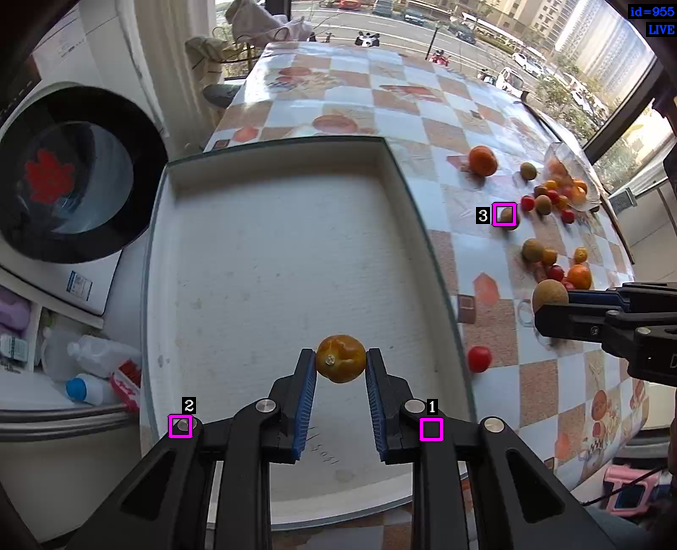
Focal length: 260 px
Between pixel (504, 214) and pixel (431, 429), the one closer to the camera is pixel (431, 429).
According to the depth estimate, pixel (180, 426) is 61 mm from the camera.
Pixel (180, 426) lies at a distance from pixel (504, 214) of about 302 mm.
